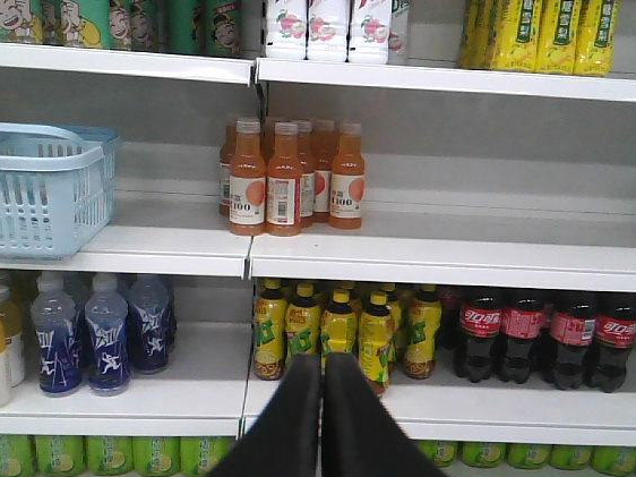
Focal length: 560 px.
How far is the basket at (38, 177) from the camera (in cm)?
81.6
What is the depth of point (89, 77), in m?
1.120
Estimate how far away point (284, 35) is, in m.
0.866
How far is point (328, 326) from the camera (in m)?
1.023
